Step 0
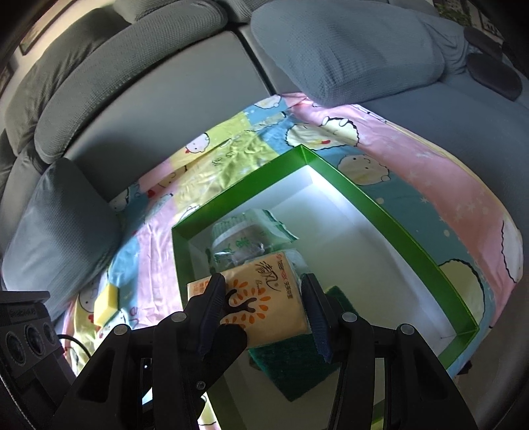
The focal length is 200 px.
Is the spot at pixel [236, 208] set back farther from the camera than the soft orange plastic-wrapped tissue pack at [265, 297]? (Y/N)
Y
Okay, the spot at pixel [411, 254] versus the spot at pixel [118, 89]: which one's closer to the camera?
It's the spot at pixel [411, 254].
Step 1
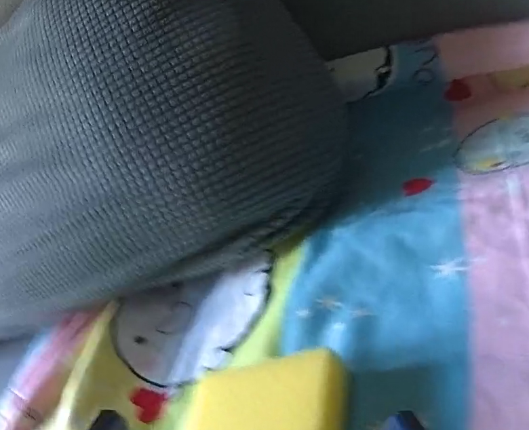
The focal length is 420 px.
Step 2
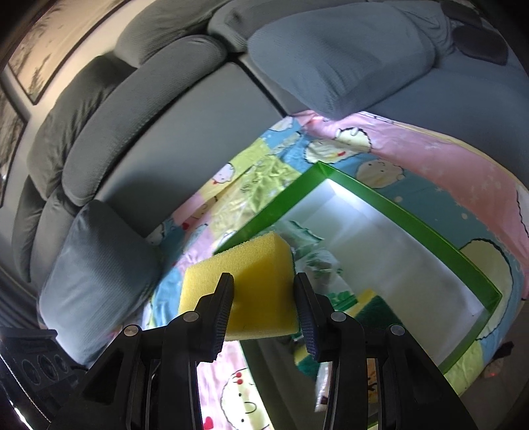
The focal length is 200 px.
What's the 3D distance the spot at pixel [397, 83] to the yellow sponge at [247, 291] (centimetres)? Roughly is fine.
Around 66 cm, point to point.
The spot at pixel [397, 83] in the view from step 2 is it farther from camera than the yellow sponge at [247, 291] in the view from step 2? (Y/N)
Y
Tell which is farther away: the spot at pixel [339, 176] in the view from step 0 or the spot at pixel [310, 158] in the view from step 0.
It would be the spot at pixel [310, 158] in the view from step 0.
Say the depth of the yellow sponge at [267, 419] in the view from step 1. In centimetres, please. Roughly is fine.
It's about 18 cm away.
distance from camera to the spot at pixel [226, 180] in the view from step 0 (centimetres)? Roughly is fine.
I'd say 39 cm.
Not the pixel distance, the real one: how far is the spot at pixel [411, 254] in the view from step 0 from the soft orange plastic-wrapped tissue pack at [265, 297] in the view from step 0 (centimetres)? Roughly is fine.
That's roughly 12 cm.
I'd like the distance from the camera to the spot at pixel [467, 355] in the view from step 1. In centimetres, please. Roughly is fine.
About 18 cm.
